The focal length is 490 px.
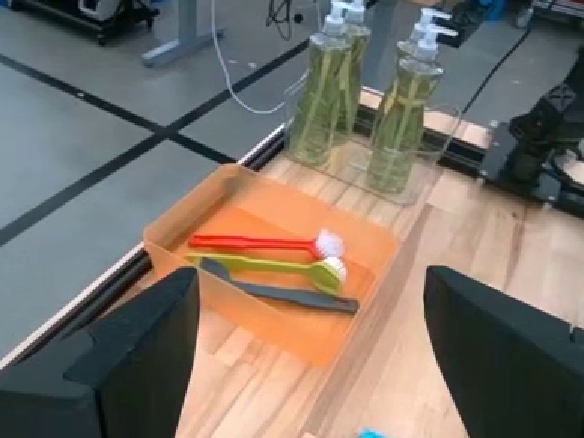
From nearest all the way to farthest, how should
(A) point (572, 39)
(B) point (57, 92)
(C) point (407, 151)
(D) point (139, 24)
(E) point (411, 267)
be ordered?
(E) point (411, 267), (C) point (407, 151), (B) point (57, 92), (D) point (139, 24), (A) point (572, 39)

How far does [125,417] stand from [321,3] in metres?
3.833

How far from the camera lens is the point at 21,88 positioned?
2434 mm

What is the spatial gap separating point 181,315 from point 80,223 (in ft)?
6.114

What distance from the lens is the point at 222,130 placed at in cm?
239.0

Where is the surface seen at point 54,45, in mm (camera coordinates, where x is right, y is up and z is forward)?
(-1430, 1043, 2836)

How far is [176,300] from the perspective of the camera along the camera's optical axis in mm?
86

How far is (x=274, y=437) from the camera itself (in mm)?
463

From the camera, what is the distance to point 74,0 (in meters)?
2.938

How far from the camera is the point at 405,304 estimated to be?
0.606 meters

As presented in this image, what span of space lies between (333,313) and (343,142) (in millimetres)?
370

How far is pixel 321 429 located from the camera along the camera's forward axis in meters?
0.475

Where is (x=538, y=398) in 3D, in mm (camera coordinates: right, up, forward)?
(35, -26, 71)

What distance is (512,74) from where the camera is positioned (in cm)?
332.2

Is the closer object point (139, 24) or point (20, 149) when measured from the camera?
point (20, 149)

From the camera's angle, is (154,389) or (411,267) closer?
(154,389)

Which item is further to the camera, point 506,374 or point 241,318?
point 241,318

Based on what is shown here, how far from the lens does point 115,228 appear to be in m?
1.796

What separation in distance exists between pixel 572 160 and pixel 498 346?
3.141 feet

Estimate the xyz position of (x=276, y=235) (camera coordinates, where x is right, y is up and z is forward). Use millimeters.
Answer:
(-22, -22, 664)

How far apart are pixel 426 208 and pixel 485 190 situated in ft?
0.416

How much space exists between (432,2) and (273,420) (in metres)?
1.778

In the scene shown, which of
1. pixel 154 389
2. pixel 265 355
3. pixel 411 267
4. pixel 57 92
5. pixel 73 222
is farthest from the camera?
pixel 57 92
